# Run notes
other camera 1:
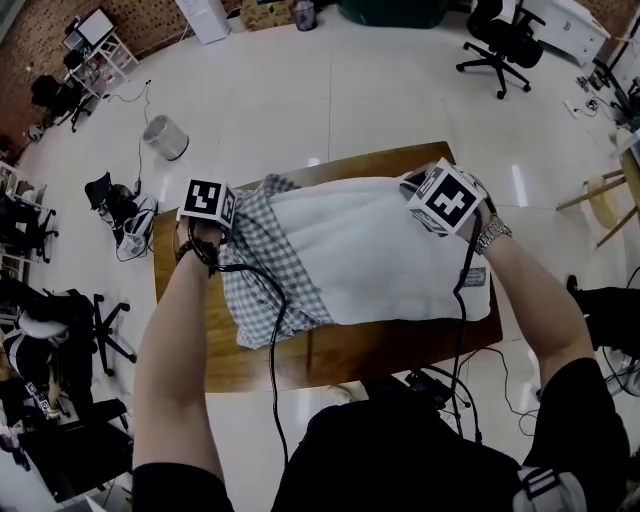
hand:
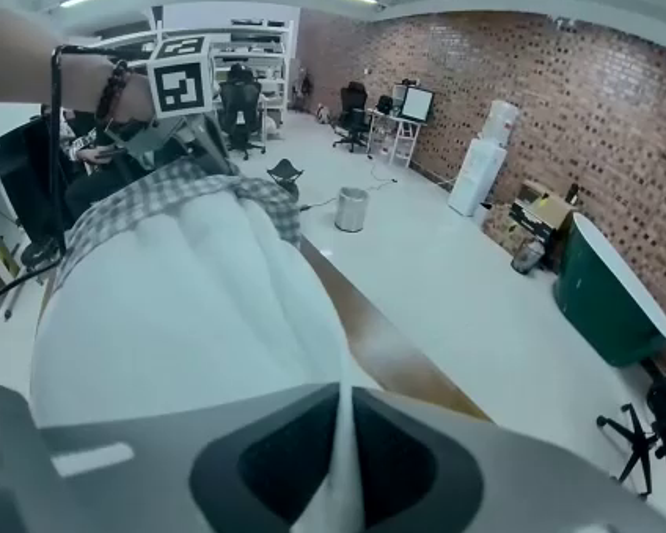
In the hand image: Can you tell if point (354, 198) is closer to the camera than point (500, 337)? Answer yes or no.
No
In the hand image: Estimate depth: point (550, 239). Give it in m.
Around 1.83m
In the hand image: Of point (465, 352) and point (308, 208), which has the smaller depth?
Point (465, 352)
